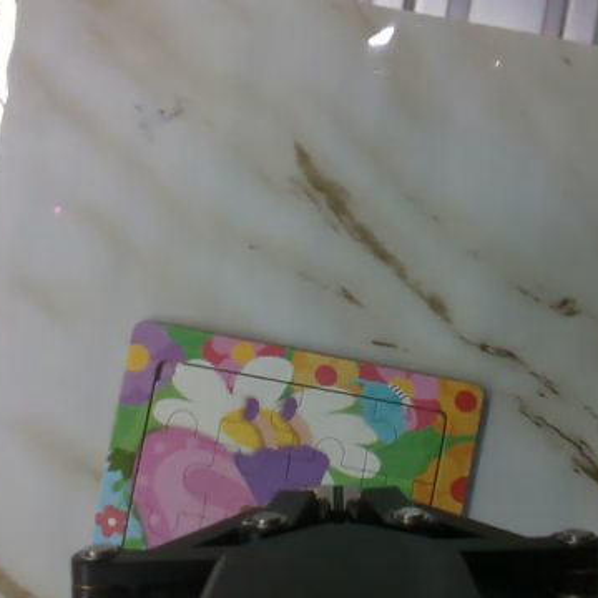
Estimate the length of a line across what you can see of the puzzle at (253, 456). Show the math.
Actual span ≈ 14.8 cm
Edge pixels: (114, 430), (465, 496)
Span in the image = √((465 − 114)² + (496 − 430)²) = 357 px
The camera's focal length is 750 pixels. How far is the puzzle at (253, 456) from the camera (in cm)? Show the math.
Distance from the camera = focal length × actual span / span in the image = 750 × 14.8 / 357 = 31.1 cm
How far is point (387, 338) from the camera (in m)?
0.314
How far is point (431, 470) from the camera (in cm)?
30.9
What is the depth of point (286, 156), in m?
0.314
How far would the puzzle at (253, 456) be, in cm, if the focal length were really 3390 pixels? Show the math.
Distance from the camera = focal length × actual span / span in the image = 3390 × 14.8 / 357 = 140.5 cm
